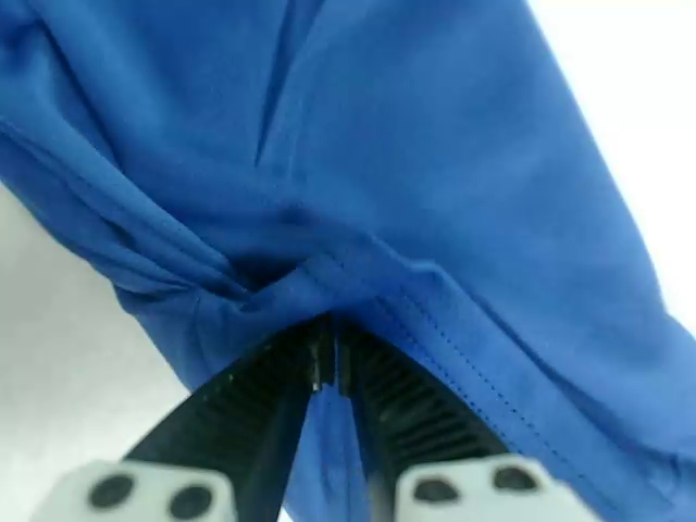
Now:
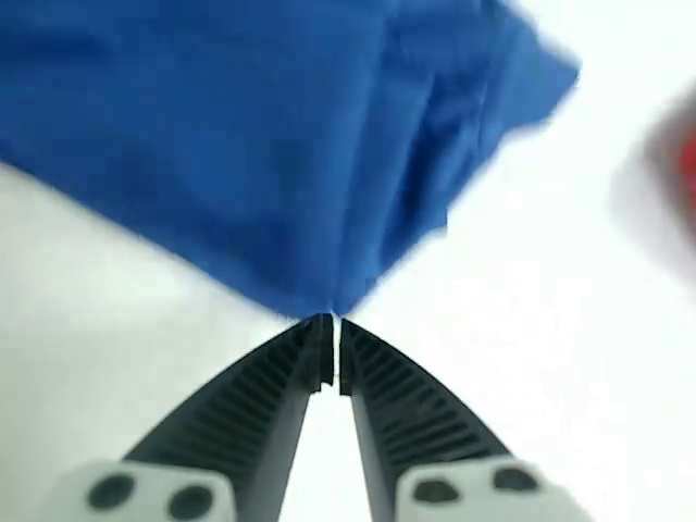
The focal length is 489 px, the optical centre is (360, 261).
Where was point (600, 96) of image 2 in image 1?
out of view
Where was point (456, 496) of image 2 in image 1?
on the gripper
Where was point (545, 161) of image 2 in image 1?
out of view
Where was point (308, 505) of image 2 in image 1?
out of view
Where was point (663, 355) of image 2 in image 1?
out of view
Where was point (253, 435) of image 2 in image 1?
on the gripper
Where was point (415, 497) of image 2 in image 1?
on the gripper
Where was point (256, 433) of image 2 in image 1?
on the gripper
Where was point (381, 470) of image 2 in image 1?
on the gripper
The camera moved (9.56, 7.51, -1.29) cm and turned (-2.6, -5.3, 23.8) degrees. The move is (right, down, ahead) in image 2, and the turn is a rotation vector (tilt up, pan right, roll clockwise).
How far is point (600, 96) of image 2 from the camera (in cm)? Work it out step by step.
Same point in image 1: out of view, so can't triangulate
Depth ≈ 16.3 cm
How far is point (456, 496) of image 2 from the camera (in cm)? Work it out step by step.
Same point in image 1: it moves with the camera, so can't triangulate
Depth ≈ 7.3 cm
